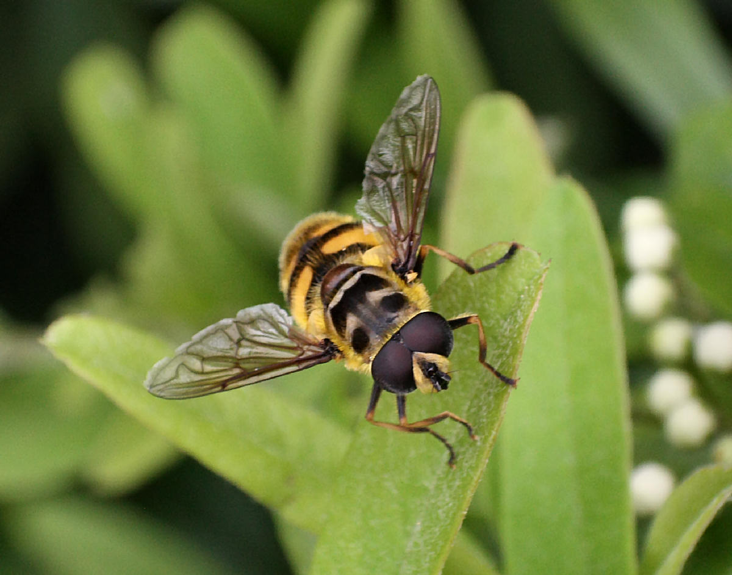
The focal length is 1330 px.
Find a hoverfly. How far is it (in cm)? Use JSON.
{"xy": [350, 289], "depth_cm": 5.3}
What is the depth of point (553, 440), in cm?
4.9
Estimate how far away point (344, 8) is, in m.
0.074
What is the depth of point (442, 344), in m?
0.048
